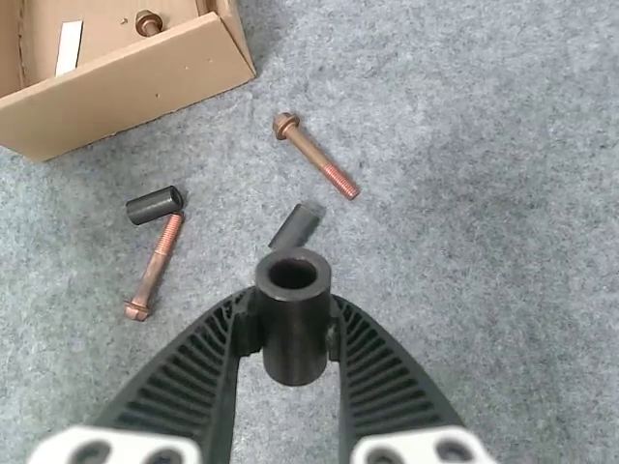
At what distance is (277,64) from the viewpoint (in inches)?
12.62

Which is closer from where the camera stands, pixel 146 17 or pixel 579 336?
pixel 579 336

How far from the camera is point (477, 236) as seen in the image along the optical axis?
0.27m

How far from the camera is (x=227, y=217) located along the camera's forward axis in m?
0.30

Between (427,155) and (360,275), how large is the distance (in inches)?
3.55

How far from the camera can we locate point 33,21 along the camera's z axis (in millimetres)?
373

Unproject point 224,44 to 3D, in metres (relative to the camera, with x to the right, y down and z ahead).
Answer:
(-0.059, -0.119, 0.277)

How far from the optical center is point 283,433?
263 mm

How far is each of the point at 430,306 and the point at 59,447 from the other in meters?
0.22

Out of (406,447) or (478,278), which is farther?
(478,278)

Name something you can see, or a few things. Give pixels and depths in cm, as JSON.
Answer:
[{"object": "black sleeve", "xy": [294, 333], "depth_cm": 11.9}]

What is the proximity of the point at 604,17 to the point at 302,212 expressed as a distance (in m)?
0.23

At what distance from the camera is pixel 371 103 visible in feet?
0.98

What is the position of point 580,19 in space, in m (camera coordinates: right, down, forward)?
(0.171, -0.139, 0.284)

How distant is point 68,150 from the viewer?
0.34 m

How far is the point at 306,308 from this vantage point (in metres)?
0.11

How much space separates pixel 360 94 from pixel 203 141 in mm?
117

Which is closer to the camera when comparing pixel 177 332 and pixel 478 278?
pixel 478 278
